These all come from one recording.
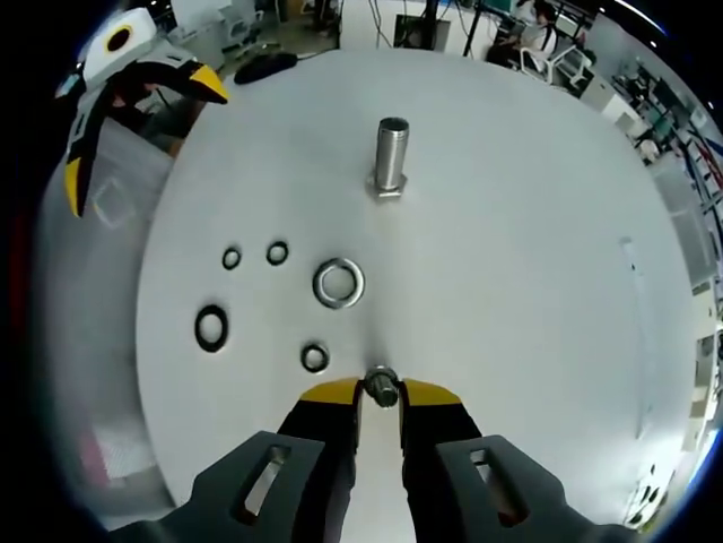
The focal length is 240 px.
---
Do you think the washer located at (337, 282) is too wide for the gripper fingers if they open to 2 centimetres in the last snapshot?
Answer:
yes
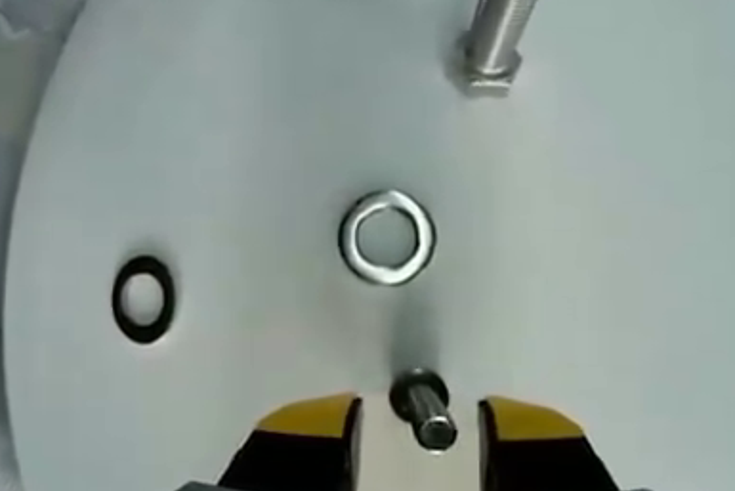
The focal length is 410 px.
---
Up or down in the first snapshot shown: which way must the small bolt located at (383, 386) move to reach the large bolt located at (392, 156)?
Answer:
up
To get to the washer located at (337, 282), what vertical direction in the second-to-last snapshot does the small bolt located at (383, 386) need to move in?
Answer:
up
